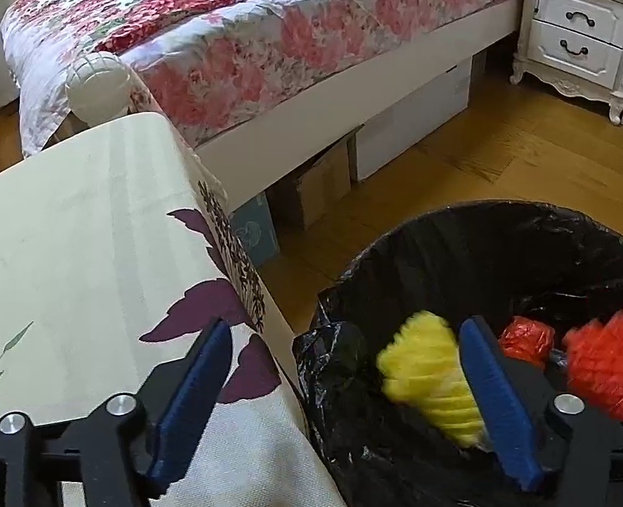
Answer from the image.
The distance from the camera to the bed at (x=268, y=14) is 60cm.
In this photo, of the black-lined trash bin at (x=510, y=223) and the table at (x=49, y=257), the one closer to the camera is the table.
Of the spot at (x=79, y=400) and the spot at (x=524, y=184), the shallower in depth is the spot at (x=79, y=400).
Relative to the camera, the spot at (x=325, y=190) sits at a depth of 105cm.
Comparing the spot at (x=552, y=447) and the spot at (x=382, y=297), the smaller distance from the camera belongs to the spot at (x=552, y=447).
